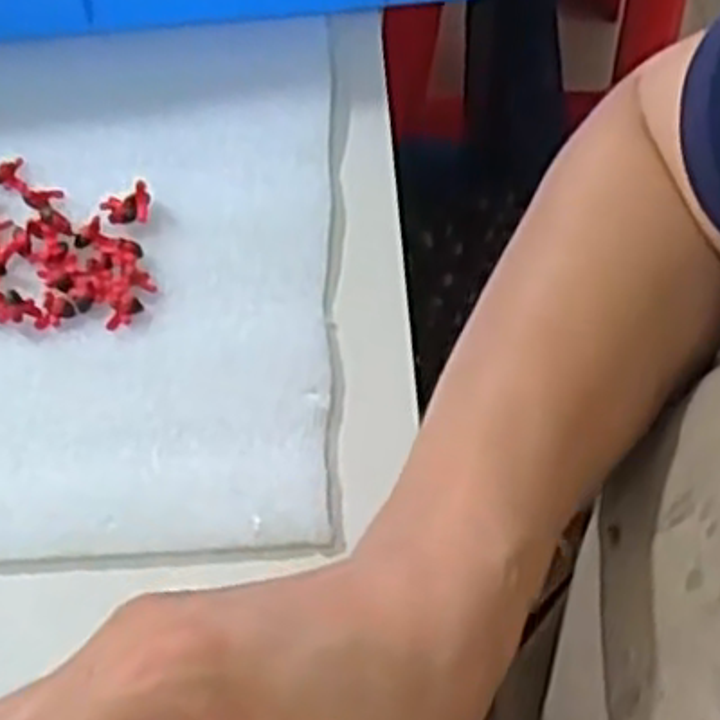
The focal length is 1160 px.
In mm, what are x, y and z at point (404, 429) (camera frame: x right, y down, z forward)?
(15, 24, 397)

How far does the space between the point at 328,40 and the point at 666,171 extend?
7.63 inches

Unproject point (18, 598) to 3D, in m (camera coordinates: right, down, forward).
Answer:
(-0.110, 0.077, 0.370)

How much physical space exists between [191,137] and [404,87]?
0.847 meters

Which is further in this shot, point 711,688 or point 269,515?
point 269,515

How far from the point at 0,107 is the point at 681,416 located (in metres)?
0.299

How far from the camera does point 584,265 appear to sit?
1.115 feet

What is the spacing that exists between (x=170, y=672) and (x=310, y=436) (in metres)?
0.183

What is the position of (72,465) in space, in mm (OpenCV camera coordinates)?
(-97, 36, 390)

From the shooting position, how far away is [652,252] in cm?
34.0

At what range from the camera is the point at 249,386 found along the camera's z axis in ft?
1.333

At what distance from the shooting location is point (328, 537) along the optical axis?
0.378 meters

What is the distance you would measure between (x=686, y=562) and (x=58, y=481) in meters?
0.210

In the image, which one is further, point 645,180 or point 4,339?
point 4,339

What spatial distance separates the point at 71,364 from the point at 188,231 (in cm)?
7.1

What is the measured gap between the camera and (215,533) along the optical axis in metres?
0.377

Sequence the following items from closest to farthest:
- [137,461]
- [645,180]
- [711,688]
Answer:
[711,688]
[645,180]
[137,461]

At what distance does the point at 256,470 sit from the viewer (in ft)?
1.272

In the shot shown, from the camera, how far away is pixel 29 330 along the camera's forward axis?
1.366ft

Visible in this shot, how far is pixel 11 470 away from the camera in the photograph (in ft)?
1.280

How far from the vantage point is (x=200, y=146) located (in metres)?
0.461

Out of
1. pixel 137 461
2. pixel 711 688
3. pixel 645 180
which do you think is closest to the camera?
pixel 711 688
